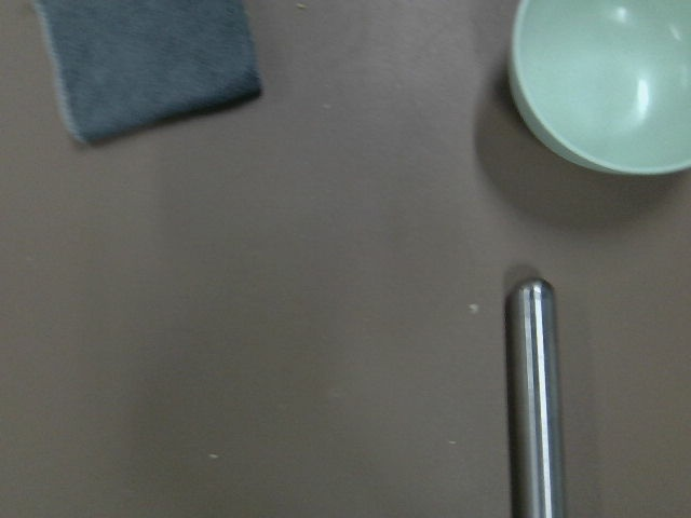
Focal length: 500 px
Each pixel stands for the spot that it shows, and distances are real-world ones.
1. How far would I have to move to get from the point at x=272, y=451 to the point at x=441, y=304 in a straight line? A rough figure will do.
roughly 0.14 m
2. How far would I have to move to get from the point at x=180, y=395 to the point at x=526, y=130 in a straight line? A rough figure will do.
roughly 0.27 m
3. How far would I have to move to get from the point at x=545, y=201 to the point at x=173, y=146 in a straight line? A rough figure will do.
roughly 0.23 m
